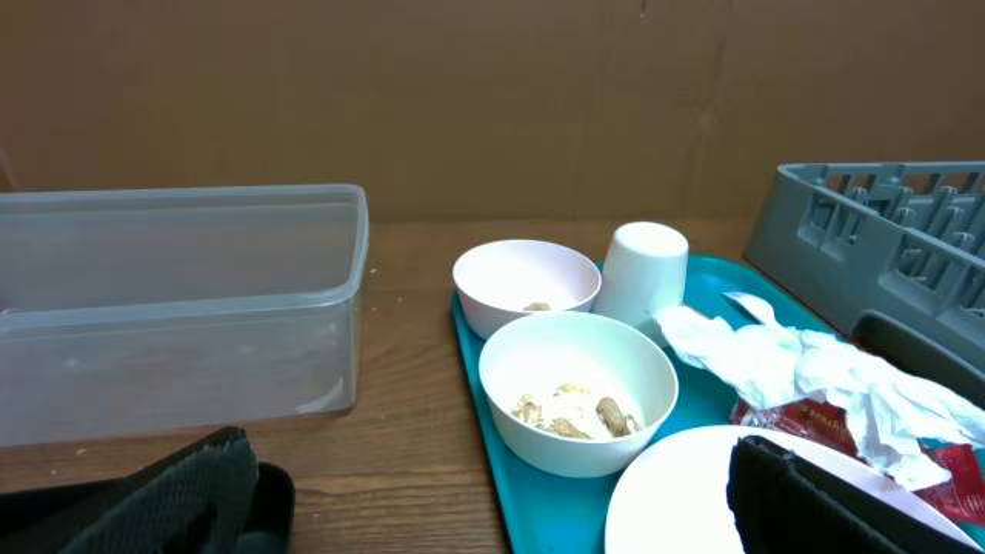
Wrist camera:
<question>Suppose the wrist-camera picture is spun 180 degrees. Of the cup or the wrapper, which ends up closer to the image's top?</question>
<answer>the wrapper</answer>
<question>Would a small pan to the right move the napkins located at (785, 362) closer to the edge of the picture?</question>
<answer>no</answer>
